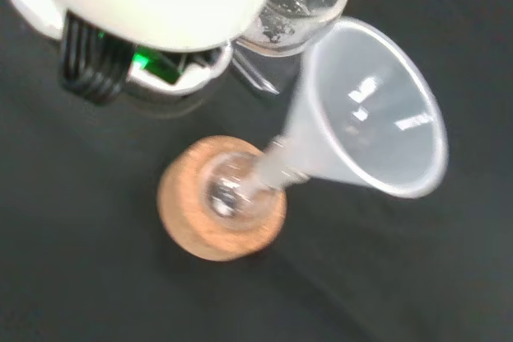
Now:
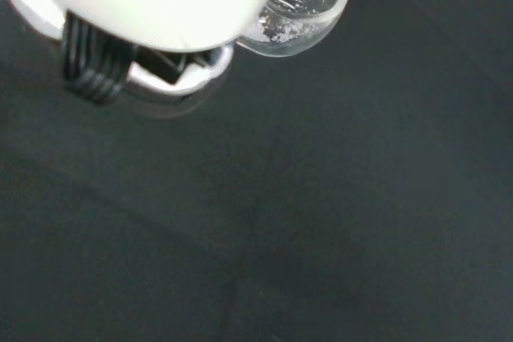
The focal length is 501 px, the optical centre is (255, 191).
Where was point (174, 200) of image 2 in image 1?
[381, 306]
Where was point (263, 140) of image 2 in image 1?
[448, 262]
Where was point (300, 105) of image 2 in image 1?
[479, 234]
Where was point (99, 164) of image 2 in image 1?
[332, 267]
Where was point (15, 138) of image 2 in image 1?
[282, 238]
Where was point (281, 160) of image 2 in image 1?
[461, 282]
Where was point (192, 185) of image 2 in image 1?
[394, 295]
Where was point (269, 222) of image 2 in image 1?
[450, 339]
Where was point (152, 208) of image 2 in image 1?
[366, 310]
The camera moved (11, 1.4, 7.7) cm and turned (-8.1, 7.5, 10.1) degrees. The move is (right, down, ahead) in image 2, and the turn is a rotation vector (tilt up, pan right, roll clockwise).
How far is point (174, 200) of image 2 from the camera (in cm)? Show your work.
Same point in image 1: (381, 306)
Lens distortion: small
Without the rotation = (381, 306) rotated by (8.1, -7.5, -10.1) degrees = (323, 215)
Shift in x = 323 − 174 = 149 px
Pixels from centre = 323 − 255 = 68 px
Depth = (focal length × move right − pixels from centre × move ahead) ÷ shift = (501 × 11 − 68 × 7.7) ÷ 149 = (5511 − 523.6) ÷ 149 = 4987.4 ÷ 149 = 33.5 cm
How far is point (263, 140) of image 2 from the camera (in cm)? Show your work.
Same point in image 1: (448, 262)
Lens distortion: small
Without the rotation = (448, 262) rotated by (8.1, -7.5, -10.1) degrees = (378, 162)
Shift in x = 378 − 263 = 115 px
Pixels from centre = 378 − 255 = 123 px
Depth = (focal length × move right − pixels from centre × move ahead) ÷ shift = (501 × 11 − 123 × 7.7) ÷ 115 = (5511 − 947.1) ÷ 115 = 4563.9 ÷ 115 = 39.7 cm
